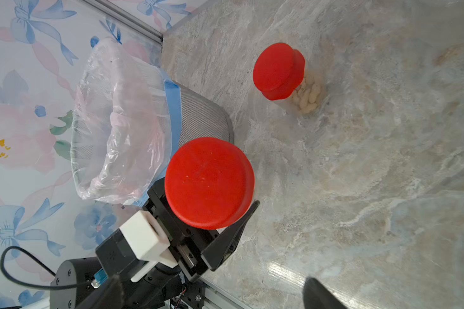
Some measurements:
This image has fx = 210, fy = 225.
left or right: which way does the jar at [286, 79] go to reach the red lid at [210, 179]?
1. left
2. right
1.
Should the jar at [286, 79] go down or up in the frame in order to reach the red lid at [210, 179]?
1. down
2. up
1.
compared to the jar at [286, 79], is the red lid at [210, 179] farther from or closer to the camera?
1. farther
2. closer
2.
